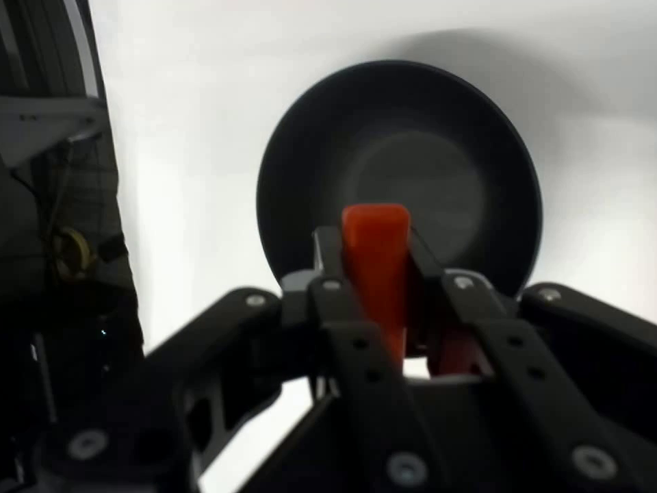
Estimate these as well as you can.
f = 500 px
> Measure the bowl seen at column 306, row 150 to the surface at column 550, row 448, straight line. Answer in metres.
Approximately 0.333 metres.
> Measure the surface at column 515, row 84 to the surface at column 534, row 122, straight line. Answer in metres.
Approximately 0.028 metres.
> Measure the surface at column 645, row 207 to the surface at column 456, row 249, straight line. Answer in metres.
Approximately 0.115 metres.
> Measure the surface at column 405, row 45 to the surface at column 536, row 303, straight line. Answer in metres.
Approximately 0.303 metres.
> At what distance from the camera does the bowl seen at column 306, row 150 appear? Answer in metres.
Approximately 0.387 metres.
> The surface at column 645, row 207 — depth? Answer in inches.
Approximately 12.3 inches.
